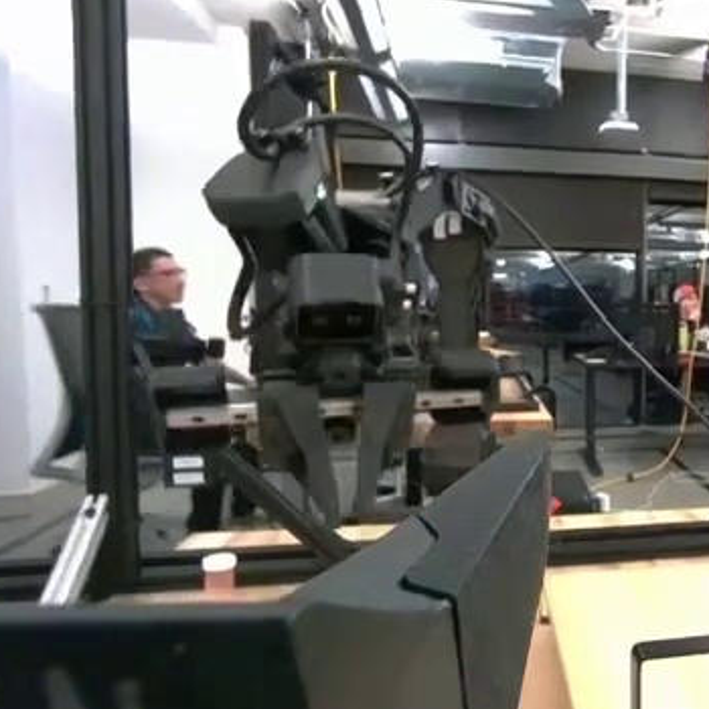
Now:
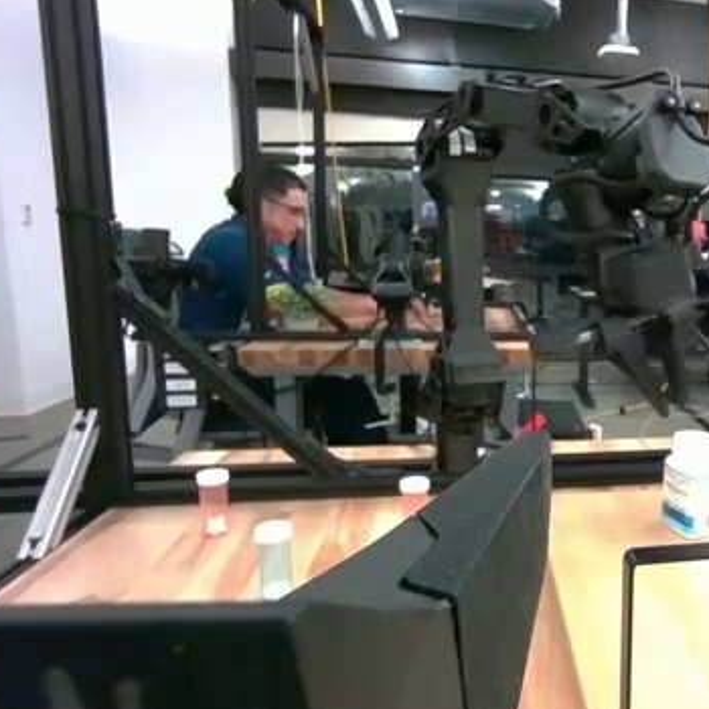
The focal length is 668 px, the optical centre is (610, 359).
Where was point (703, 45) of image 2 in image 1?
[700, 119]
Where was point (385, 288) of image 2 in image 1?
[393, 363]
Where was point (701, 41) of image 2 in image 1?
[698, 116]
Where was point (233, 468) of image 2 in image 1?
[240, 552]
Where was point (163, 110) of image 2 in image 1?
[181, 193]
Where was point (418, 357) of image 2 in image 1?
[424, 431]
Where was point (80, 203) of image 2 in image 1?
[102, 294]
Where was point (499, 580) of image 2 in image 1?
on the gripper
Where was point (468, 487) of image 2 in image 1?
on the gripper
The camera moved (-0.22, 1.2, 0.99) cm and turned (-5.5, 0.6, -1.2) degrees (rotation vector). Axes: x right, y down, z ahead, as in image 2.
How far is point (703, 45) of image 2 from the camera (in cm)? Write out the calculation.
Same point in image 1: (700, 119)
Lens distortion: small
With the camera's turn undone = (700, 119) rotated by (5.5, -0.6, 1.2) degrees = (702, 46)
Parallax in x = 702 - 703 = -1 px, too small to triangulate
Depth by eye ~ 469.5 cm
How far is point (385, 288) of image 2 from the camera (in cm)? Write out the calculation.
Same point in image 1: (393, 363)
Lens distortion: small
With the camera's turn undone = (393, 363) rotated by (5.5, -0.6, 1.2) degrees = (385, 294)
Parallax in y = 294 - 288 = 6 px, too small to triangulate
Depth by eye ~ 185.4 cm
